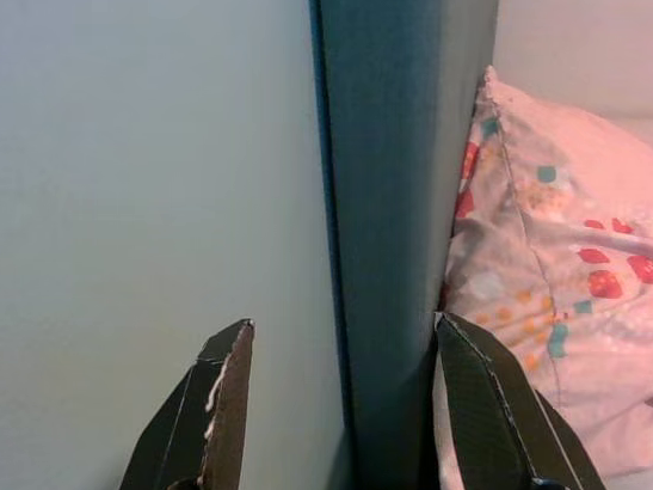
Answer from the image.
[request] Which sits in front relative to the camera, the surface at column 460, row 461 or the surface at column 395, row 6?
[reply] surface at column 460, row 461
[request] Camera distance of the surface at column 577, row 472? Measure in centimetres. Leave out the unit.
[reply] 6.9
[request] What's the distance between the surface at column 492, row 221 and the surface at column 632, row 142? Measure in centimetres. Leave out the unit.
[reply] 30.8
